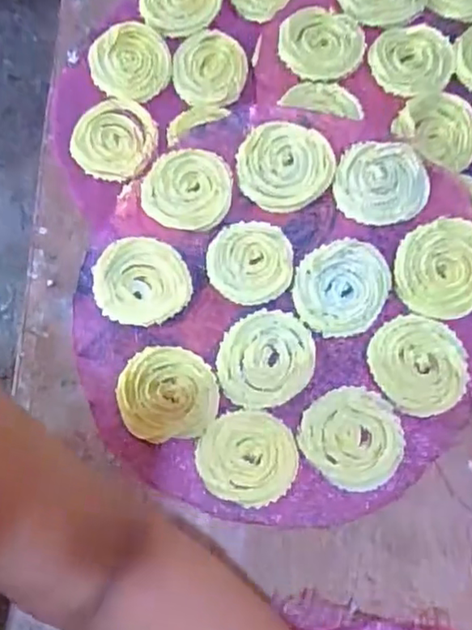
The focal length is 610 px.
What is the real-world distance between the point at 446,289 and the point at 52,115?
37.8cm

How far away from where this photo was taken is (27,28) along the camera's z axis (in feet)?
5.948

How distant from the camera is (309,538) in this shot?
0.451 metres

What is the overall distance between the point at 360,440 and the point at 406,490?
0.051m

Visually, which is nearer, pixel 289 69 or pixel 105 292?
pixel 105 292

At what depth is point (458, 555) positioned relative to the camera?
460 mm

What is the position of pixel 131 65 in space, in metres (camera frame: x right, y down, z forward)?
(-0.098, -0.225, 0.588)

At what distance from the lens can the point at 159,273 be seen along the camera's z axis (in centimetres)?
51.0

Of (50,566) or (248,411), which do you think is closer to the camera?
(50,566)

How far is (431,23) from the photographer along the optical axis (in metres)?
0.633

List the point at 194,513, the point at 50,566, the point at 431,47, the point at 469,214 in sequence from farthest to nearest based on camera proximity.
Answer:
the point at 431,47
the point at 469,214
the point at 194,513
the point at 50,566

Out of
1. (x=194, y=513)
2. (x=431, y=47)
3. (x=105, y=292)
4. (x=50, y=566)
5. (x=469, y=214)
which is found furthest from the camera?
(x=431, y=47)

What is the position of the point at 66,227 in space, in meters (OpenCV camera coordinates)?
(-0.146, -0.074, 0.525)

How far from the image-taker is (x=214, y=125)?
557 mm

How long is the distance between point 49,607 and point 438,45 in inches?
22.98

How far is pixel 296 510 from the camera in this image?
0.457 meters

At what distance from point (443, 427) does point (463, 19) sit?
392mm

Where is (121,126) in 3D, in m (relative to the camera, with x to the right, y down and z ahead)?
(-0.104, -0.165, 0.562)

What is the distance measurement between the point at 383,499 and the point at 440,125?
33.2 cm

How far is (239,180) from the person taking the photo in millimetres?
536

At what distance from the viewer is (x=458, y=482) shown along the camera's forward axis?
48.2 centimetres

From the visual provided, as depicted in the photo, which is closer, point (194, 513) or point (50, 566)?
point (50, 566)

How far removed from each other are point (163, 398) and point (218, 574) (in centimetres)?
17.6
